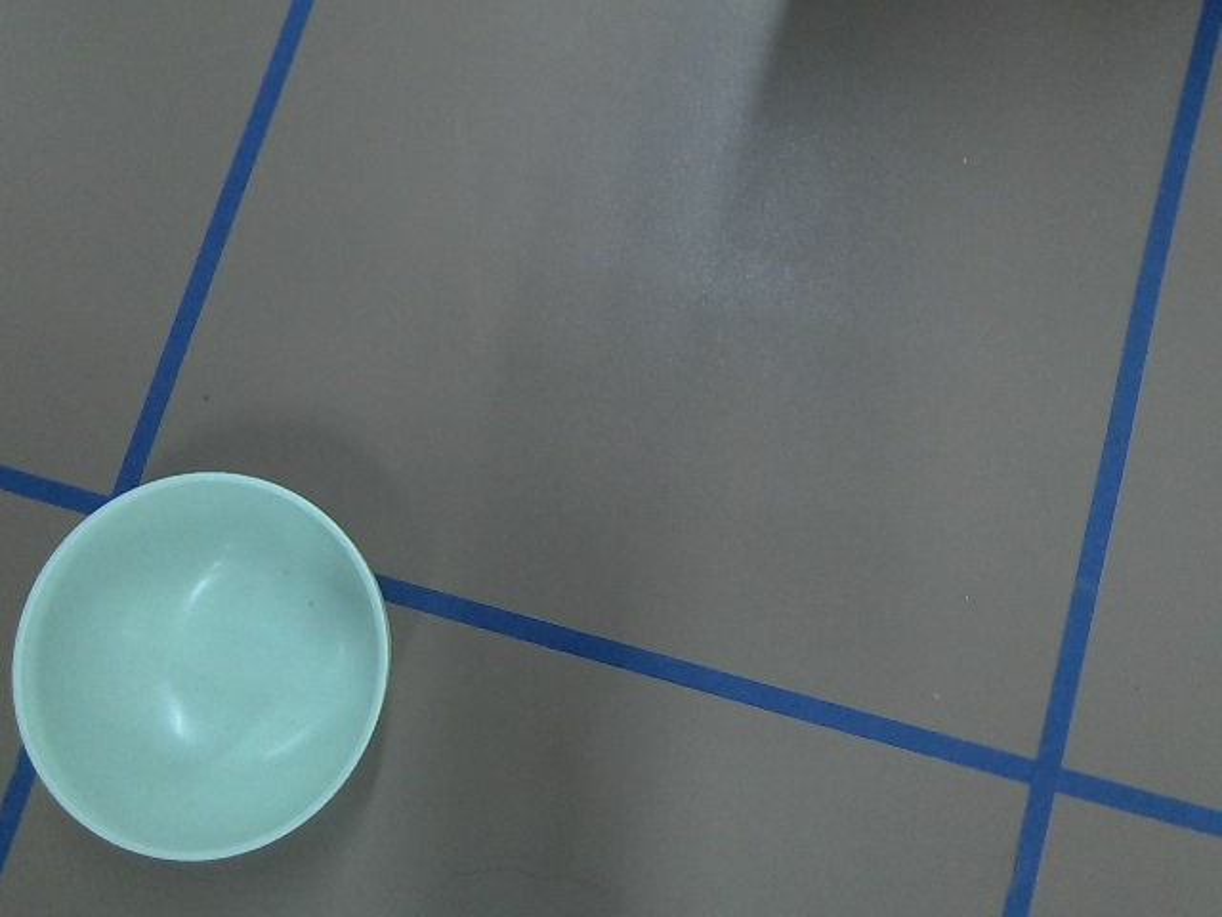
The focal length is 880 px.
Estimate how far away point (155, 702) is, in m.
0.348
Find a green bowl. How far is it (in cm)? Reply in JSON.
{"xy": [201, 658], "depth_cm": 35.6}
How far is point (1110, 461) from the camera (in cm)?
37.2
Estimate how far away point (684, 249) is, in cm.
38.5
